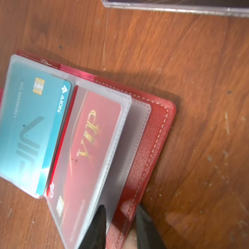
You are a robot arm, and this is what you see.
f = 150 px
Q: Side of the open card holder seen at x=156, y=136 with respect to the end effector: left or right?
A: Right.
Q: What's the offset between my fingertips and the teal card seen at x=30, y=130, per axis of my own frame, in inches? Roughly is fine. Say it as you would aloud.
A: Left three inches, up one inch, forward two inches.
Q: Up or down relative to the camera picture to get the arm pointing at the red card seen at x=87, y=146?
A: Up.
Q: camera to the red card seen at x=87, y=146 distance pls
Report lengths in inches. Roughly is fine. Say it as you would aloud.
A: Four inches.
